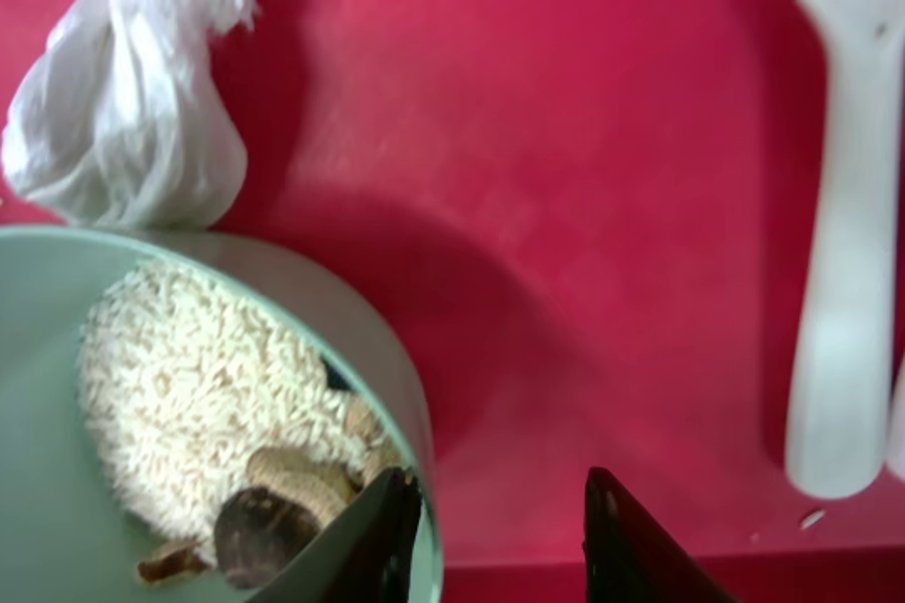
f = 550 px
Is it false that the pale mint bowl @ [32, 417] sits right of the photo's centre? yes
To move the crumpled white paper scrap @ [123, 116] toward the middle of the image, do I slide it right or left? right
